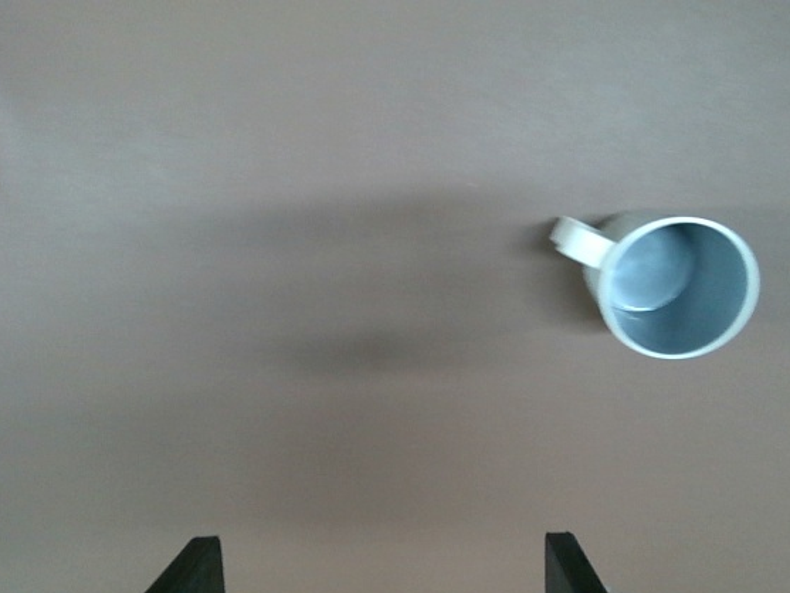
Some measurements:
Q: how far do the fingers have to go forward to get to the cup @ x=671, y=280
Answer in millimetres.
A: Roughly 227 millimetres.
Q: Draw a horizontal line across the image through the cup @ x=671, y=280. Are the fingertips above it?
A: No.
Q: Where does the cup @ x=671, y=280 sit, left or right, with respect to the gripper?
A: Looks like right.
